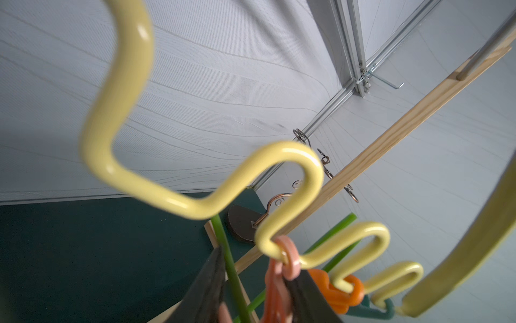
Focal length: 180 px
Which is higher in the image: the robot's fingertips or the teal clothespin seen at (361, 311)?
the robot's fingertips
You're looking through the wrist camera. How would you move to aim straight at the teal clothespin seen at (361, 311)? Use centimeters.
5.7 centimeters right and 2.5 centimeters down
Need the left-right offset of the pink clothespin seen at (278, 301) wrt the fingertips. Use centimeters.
0.9 centimeters right
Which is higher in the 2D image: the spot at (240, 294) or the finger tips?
the finger tips
